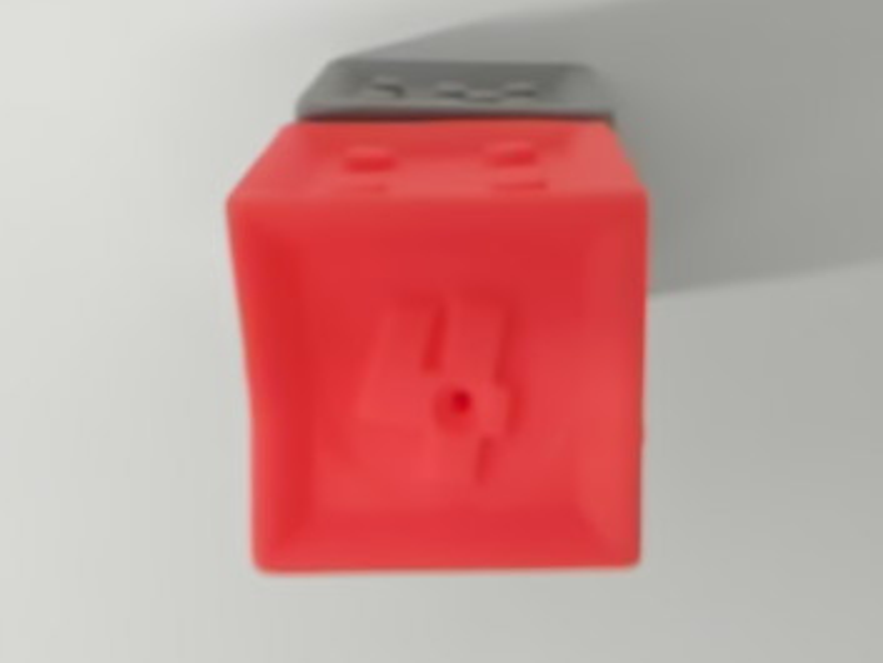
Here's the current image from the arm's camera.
1. How broad is the red cube? Tell me briefly.
roughly 5.1 centimetres
2. What's the distance from my viewpoint to the red cube? Tell me briefly.
16.2 centimetres or so.
